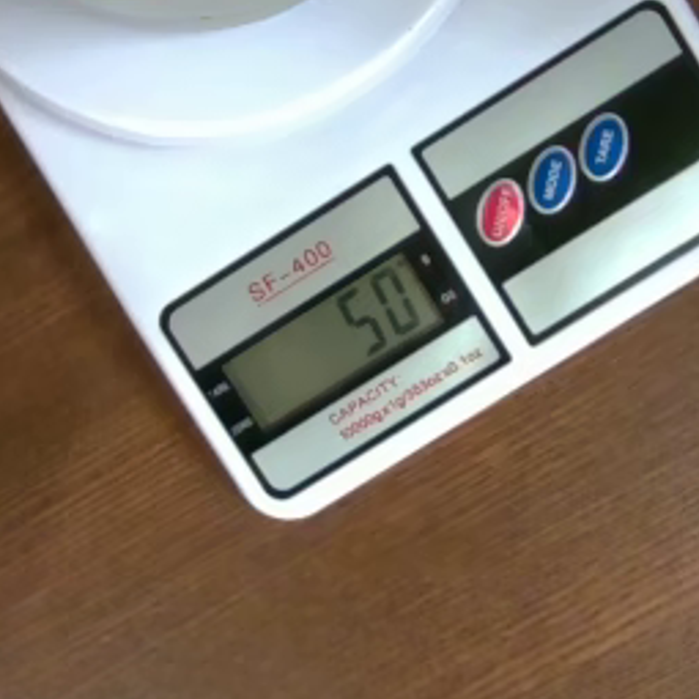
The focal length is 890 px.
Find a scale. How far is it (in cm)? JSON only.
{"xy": [390, 185], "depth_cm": 21.2}
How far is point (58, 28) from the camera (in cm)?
20.5
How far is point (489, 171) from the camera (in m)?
0.212
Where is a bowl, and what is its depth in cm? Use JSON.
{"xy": [217, 1], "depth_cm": 17.1}
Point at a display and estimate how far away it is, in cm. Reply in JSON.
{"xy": [376, 313], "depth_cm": 21.5}
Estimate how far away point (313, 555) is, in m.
0.233
